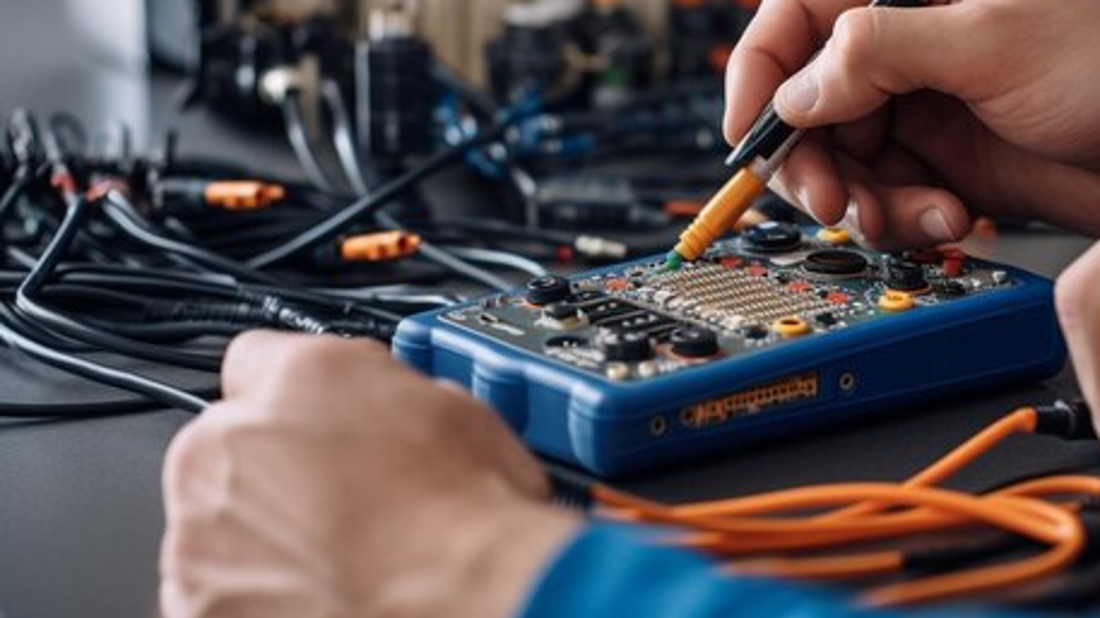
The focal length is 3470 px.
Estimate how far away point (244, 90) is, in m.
1.35
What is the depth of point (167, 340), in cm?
101.0
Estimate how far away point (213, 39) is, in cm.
138.4
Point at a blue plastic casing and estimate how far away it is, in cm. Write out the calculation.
Pixel: (744, 376)
Edge pixels: (407, 361), (1062, 347)
Span in the image = sqrt((1062 - 407)^2 + (361 - 347)^2) = 655 px
True span: about 17.1 cm
Distance from the camera = focal length * true span / span in the image = 3470 * 17.1 / 655 = 90.6 cm
